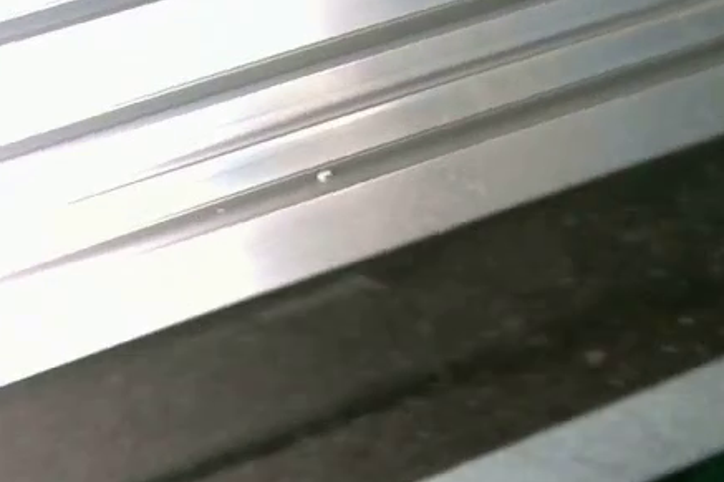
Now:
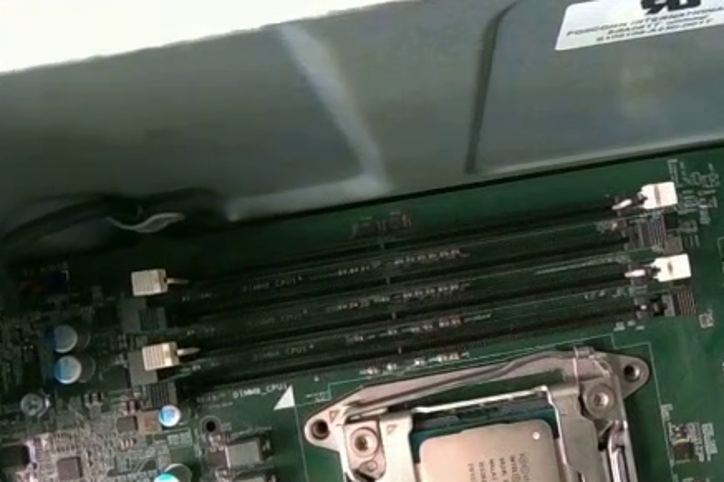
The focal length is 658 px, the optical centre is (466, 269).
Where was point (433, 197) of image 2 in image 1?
hidden
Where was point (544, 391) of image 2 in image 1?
out of view
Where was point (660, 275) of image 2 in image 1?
hidden
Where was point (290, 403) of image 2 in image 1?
out of view
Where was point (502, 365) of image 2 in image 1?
out of view
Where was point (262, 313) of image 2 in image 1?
out of view
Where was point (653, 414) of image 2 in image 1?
out of view
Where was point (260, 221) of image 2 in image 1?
hidden
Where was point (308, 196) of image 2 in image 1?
hidden
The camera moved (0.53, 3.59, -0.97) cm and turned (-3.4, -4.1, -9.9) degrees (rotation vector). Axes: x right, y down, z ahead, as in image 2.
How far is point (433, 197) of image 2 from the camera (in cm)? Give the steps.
Same point in image 1: hidden, so can't triangulate
Depth by eye ≈ 19.8 cm
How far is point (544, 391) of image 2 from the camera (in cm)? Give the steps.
Same point in image 1: out of view, so can't triangulate
Depth by eye ≈ 19.1 cm
